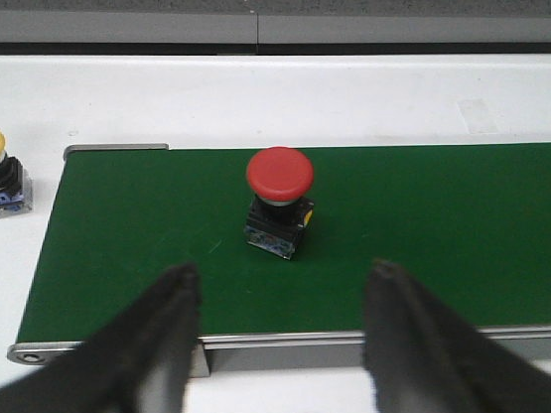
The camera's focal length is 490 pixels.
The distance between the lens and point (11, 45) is 53.4 cm.
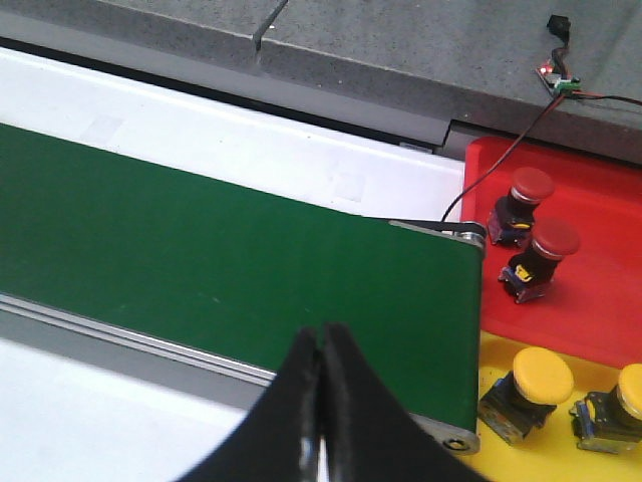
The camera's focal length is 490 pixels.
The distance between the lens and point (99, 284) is 33.1 cm.
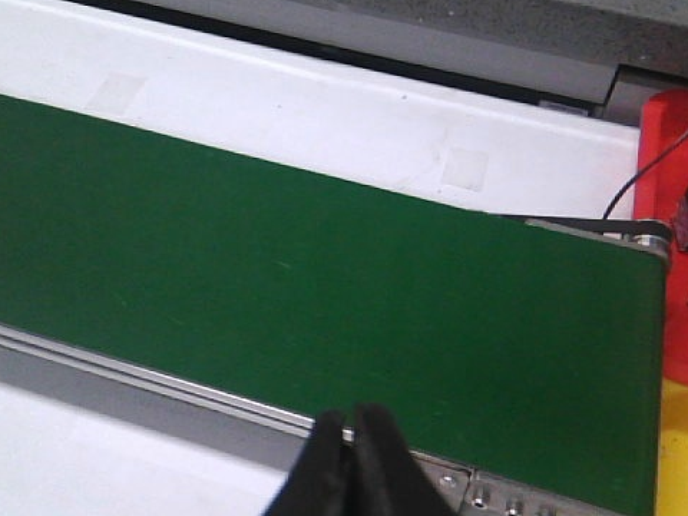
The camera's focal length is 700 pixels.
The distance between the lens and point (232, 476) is 36.8 cm.
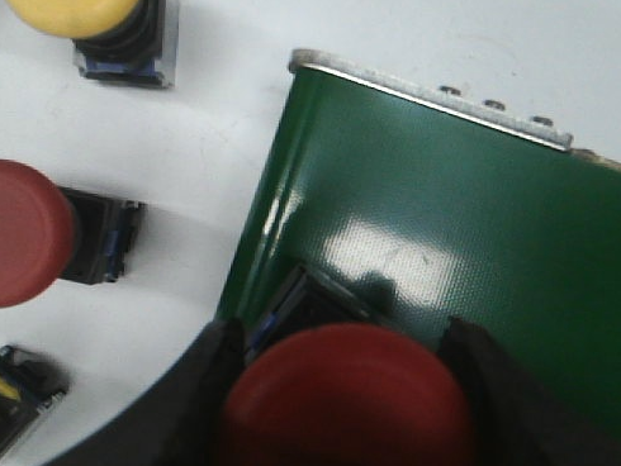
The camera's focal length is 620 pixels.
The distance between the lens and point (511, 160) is 17.1 cm.
